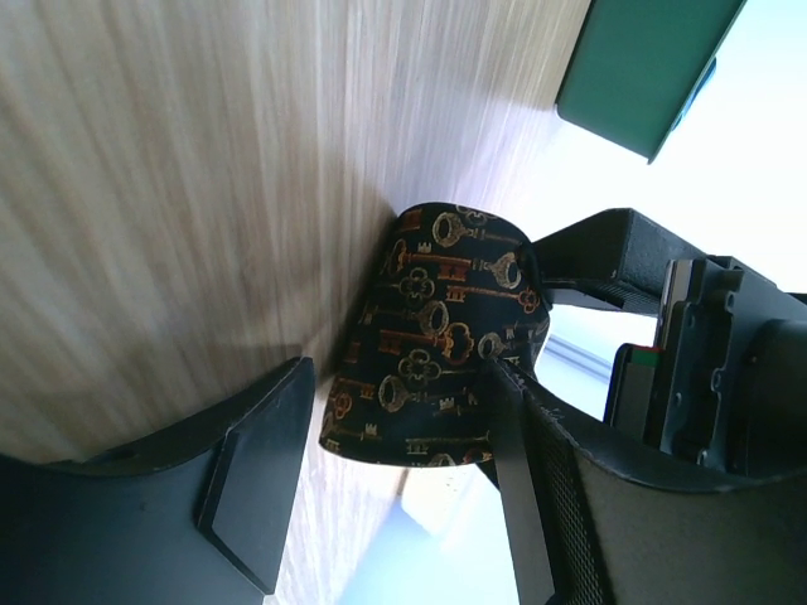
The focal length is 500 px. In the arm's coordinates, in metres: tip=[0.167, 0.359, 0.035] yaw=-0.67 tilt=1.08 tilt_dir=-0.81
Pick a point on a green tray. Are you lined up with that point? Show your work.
Green tray: at (643, 56)
Where the gripper would land if lowered straight down: (396, 361)
Error right in the image ≈ 0.291 m
Error up in the image ≈ -0.047 m, after correcting for the viewing angle (in raw pixels, the point is above the landing spot)
Image right, in the arm's axes = (cos(yaw), sin(yaw)) = (cos(-0.67), sin(-0.67)) = (0.784, -0.621)
Image up, in the arm's axes = (-sin(yaw), cos(yaw)) = (0.621, 0.784)
Move = error right × image right + error up × image up = 0.291 × (0.784, -0.621) + (-0.047) × (0.621, 0.784) = (0.199, -0.218) m
Goal = tip + move = (0.167, 0.359) + (0.199, -0.218) = (0.366, 0.141) m
Length of the move = √(0.199² + (-0.218)²) = 0.295 m
Lined up (within 0.02 m)? 0.295 ≥ 0.02, so no
